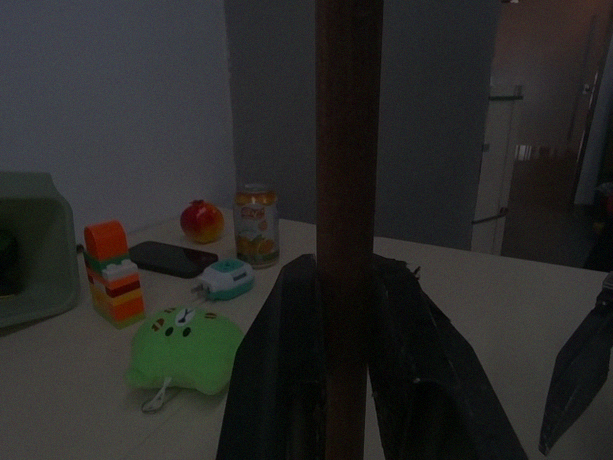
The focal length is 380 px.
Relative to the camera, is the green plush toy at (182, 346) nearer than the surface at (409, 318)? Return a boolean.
false
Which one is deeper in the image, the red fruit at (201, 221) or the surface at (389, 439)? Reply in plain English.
When the surface at (389, 439) and the red fruit at (201, 221) are compared by camera distance, the farther is the red fruit at (201, 221).
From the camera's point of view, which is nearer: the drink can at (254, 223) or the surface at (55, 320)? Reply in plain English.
Of the drink can at (254, 223) and the surface at (55, 320), the camera is closer to the surface at (55, 320).
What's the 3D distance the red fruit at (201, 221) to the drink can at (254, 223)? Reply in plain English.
The distance of the red fruit at (201, 221) from the drink can at (254, 223) is about 14.2 cm.
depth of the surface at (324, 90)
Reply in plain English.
The surface at (324, 90) sits 7.4 cm from the camera.
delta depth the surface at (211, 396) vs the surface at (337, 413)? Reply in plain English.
The additional distance from the camera to the surface at (211, 396), beyond the surface at (337, 413), is 21.6 cm.
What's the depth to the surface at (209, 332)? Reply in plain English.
The scene depth at the surface at (209, 332) is 32.9 cm.
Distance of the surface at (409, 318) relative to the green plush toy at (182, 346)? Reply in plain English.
The distance of the green plush toy at (182, 346) from the surface at (409, 318) is about 28.6 cm.
